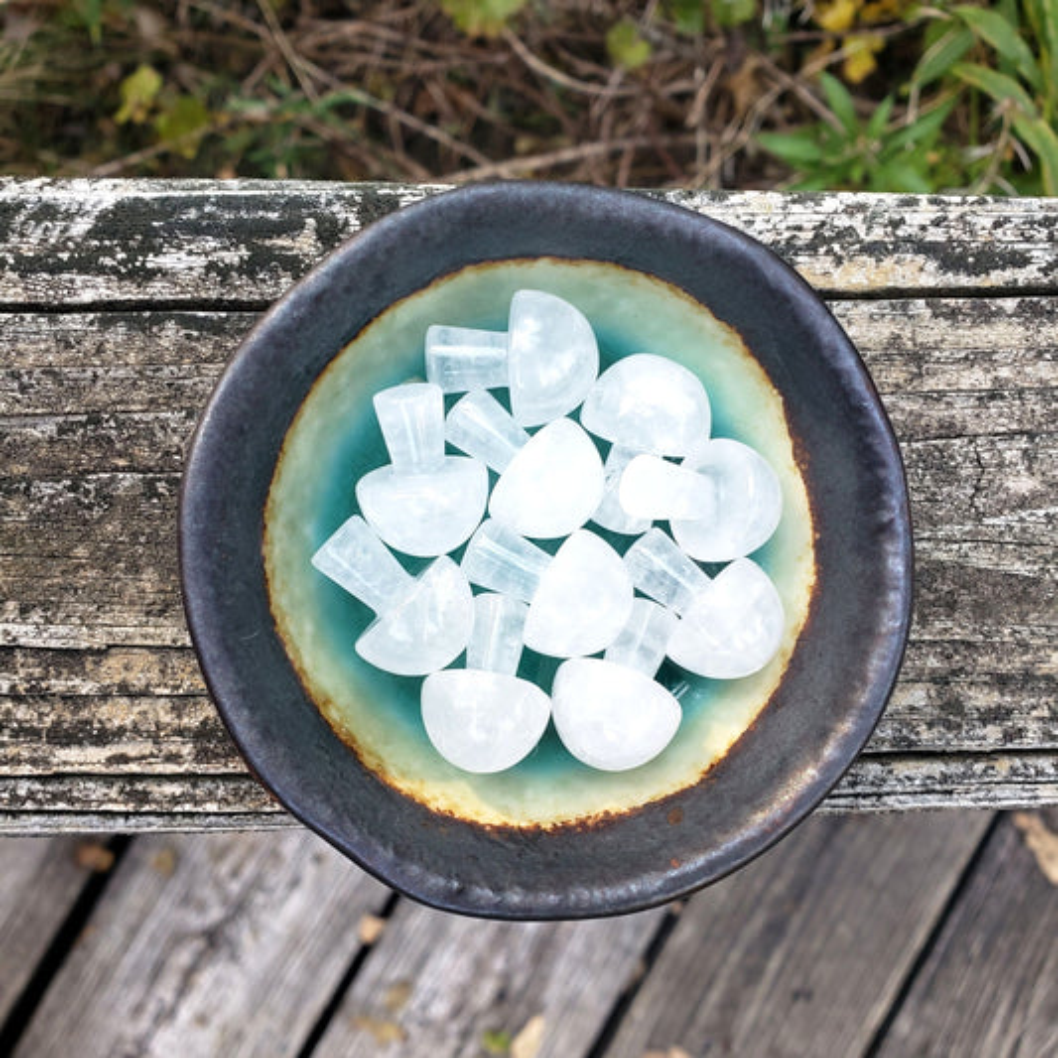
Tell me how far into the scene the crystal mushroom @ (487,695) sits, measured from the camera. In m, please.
0.293
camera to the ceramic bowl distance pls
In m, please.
0.297
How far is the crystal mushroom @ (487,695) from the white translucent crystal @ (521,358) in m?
0.062
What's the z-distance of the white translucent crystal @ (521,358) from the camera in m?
0.299
